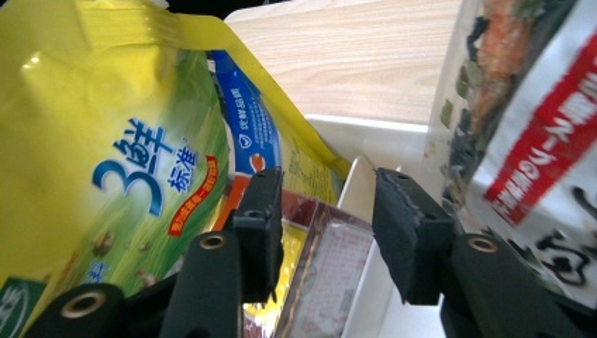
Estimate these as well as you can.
The estimated depth of the box at pixel (x=317, y=271) from the camera is 0.119 m.
The yellow pouch at pixel (x=106, y=141) lies at roughly 0.096 m from the camera.
From the camera's viewpoint, the closer of the spot at pixel (x=303, y=268) and the spot at pixel (x=292, y=27) is the spot at pixel (x=303, y=268).
The straight-line distance between the yellow pouch at pixel (x=106, y=141) and the box at pixel (x=317, y=271) is 0.087 m.
The z-distance from the camera to the spot at pixel (x=425, y=188) is 0.146 m.
